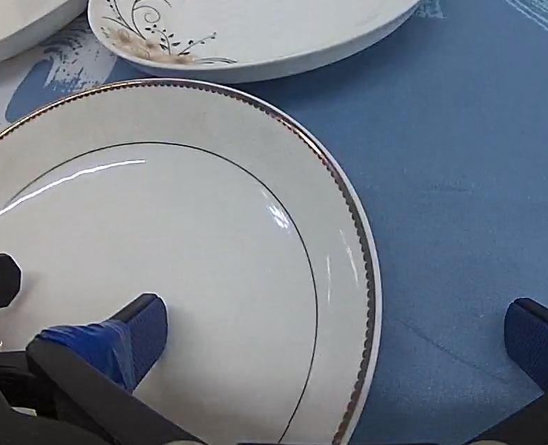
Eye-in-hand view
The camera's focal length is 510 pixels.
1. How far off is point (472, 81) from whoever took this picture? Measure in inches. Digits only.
8.2
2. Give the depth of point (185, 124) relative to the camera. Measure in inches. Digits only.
7.5
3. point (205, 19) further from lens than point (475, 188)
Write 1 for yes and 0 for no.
1
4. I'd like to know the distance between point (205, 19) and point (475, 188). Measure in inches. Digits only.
6.3
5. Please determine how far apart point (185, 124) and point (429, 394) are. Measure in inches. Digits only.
5.0
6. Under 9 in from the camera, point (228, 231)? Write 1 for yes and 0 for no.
1
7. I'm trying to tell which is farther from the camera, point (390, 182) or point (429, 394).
point (390, 182)
